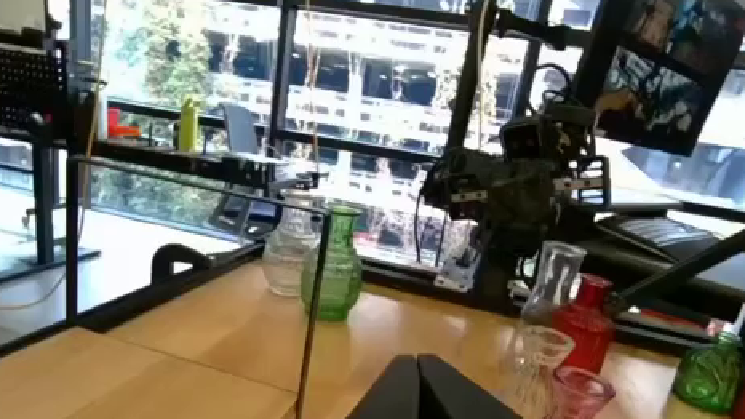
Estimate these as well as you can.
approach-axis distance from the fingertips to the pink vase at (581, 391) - 17.8cm
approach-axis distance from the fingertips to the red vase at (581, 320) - 36.8cm
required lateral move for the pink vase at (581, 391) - right
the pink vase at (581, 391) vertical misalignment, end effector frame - 11.3cm down
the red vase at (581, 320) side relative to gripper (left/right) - right
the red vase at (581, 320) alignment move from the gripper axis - 20.1cm right, then 15.0cm down
